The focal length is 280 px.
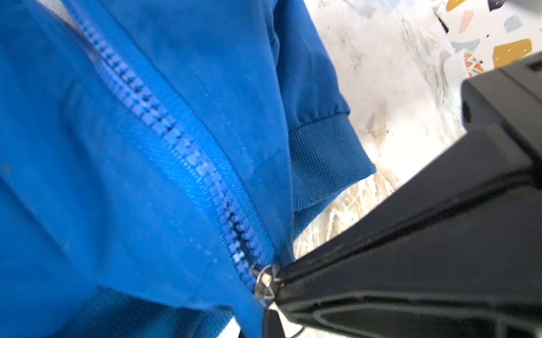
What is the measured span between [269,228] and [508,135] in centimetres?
6.8

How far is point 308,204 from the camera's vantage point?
0.152m

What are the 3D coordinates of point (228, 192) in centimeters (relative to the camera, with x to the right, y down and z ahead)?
(-1.3, 0.7, 8.3)

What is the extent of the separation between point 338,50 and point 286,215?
0.204 m

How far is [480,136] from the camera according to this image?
2.96 inches

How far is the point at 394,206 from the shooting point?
80 mm

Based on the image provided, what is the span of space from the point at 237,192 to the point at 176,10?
2.23 inches

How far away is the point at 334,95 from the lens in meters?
0.179

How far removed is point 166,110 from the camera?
0.076 m

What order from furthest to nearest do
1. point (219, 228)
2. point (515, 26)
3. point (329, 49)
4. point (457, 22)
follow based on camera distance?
point (457, 22)
point (515, 26)
point (329, 49)
point (219, 228)

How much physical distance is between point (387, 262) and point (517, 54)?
581 millimetres

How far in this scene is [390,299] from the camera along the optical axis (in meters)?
0.071

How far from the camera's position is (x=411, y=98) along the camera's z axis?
1.035 ft

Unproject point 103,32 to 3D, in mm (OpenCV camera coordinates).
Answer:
(-47, -36, 75)

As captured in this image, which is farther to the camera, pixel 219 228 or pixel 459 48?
pixel 459 48

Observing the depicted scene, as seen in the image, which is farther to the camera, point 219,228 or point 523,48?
point 523,48

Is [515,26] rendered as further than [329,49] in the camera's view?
Yes

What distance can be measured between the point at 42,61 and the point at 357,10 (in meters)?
0.307

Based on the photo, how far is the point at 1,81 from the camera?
2.83 inches

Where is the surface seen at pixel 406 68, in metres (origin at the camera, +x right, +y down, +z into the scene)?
(0.159, -0.111, 0.334)

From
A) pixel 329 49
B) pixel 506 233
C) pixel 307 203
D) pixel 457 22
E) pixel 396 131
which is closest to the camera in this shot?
pixel 506 233

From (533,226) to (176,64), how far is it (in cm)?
9.2

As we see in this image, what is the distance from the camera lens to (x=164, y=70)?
0.255 feet
